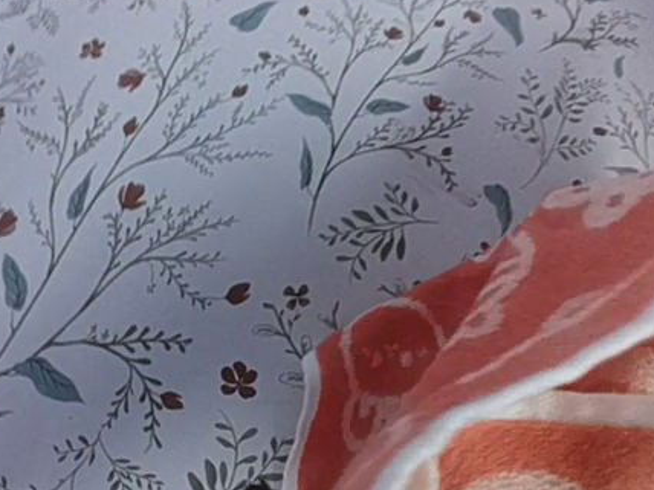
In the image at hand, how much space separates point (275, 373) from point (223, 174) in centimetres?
9.9

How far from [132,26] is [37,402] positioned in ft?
0.721

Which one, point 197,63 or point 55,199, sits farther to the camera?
point 197,63

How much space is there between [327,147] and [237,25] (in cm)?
9.9

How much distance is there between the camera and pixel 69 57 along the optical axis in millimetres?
275

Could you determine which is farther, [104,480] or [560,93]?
[560,93]

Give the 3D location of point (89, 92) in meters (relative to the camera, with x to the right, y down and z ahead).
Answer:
(-0.134, -0.087, 0.266)

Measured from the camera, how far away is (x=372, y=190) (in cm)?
25.1

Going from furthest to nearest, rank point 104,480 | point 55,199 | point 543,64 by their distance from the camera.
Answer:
1. point 543,64
2. point 55,199
3. point 104,480

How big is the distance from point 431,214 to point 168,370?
0.142 meters

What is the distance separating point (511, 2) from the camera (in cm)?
30.2

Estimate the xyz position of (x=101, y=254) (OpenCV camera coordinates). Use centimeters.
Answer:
(-10.8, 0.5, 23.5)

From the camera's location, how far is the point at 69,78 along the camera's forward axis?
26.9 centimetres

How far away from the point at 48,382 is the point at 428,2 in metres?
0.301

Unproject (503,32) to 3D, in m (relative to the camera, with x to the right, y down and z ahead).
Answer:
(0.110, -0.131, 0.292)

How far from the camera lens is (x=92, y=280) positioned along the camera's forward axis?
23.0 cm

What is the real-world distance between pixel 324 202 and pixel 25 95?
0.191 meters

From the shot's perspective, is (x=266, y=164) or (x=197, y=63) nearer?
(x=266, y=164)

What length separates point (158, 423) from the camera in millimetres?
210

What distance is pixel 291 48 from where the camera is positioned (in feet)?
0.917

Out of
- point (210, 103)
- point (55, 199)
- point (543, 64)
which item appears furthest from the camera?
point (543, 64)

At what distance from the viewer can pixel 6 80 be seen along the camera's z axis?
26.8 cm

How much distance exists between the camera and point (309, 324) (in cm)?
22.8
